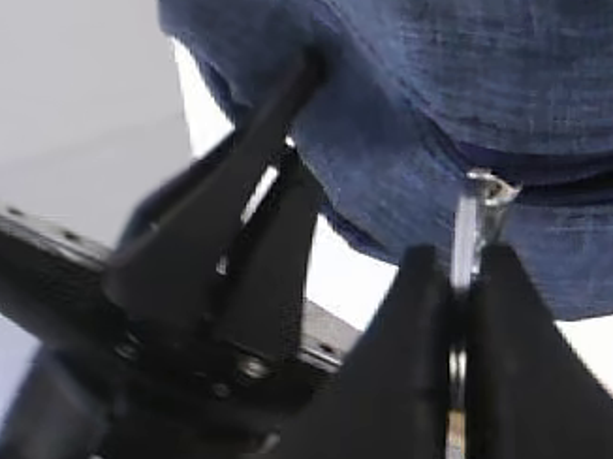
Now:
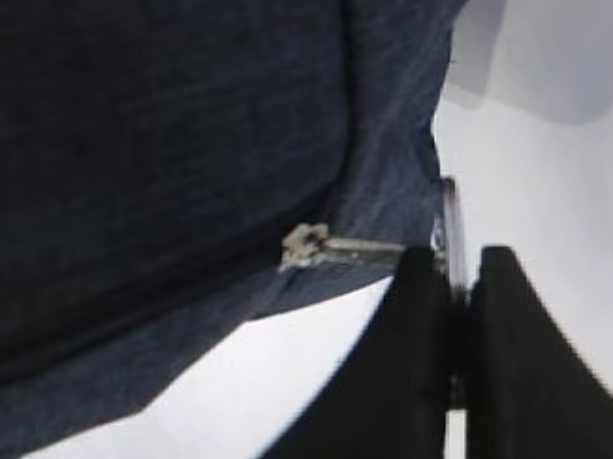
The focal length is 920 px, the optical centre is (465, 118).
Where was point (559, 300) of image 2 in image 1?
out of view
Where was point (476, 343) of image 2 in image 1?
on the gripper
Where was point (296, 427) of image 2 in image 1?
on the gripper
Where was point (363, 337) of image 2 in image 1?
on the gripper
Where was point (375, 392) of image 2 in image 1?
on the gripper
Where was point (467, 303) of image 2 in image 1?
on the gripper
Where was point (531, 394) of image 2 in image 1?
on the gripper
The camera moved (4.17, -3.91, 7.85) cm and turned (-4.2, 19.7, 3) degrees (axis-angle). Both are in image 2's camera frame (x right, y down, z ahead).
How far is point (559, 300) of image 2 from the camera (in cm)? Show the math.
In image 1: out of view, so can't triangulate
Depth by eye: about 26.9 cm
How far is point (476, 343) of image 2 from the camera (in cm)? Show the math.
In image 1: it moves with the camera, so can't triangulate
Depth by eye: about 9.6 cm
